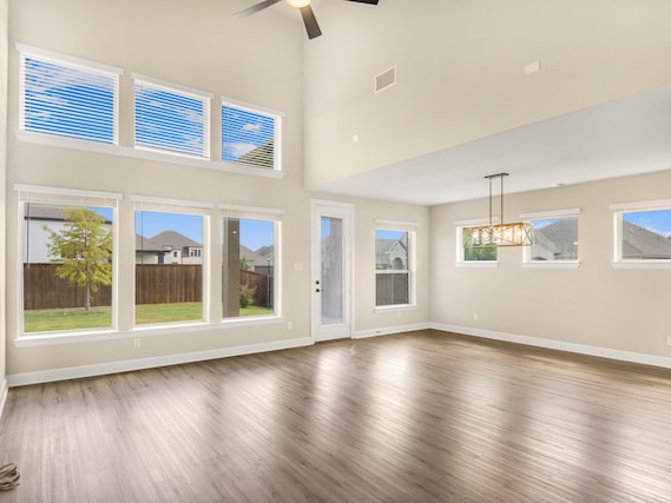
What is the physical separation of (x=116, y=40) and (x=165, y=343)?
4158 millimetres

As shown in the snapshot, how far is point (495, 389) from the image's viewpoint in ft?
14.6

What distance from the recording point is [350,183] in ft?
20.5

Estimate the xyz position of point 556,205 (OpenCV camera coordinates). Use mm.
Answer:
(3698, -774, 6610)

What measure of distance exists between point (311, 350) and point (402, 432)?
328 centimetres

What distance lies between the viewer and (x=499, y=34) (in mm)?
3856

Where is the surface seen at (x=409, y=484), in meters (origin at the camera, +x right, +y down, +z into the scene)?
(0.47, 1.50, 2.49)

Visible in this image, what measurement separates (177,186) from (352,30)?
349 cm

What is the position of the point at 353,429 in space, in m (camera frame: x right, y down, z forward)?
(0.15, 1.53, 3.32)

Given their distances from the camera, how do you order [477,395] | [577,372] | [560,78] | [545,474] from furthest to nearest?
1. [577,372]
2. [477,395]
3. [560,78]
4. [545,474]

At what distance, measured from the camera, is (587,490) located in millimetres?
2466

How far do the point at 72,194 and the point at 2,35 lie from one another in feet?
5.67

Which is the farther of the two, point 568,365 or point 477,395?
point 568,365

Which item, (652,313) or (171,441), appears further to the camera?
(652,313)

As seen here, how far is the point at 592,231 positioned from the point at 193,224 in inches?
242

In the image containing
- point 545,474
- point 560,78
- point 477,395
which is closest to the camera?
point 545,474

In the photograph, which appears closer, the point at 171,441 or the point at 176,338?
the point at 171,441

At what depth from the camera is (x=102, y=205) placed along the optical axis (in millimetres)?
4910

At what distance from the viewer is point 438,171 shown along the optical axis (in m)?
5.43

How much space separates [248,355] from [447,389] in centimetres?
307

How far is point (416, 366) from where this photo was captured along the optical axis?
5396mm

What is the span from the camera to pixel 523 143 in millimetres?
4161

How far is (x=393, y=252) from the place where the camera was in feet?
27.1
